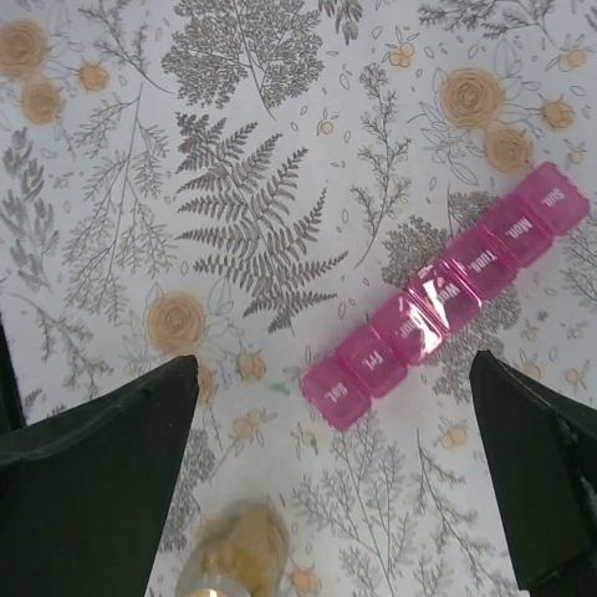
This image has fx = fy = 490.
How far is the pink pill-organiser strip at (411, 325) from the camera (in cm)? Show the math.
True span ≈ 19.7 cm
Opposite edges: (318, 408), (571, 183)
Apparent span = sqrt((571 - 318)^2 + (408 - 183)^2) = 339 px
Depth = focal length * true span / apparent span = 490 * 19.7 / 339 = 28.5 cm
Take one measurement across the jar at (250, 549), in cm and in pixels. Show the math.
True span ≈ 5.4 cm
Opposite edges: (194, 549), (287, 549)
Apparent span = 287 - 194 = 93 px
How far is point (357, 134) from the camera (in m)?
0.312
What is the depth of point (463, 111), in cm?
30.9
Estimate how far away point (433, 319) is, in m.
0.283
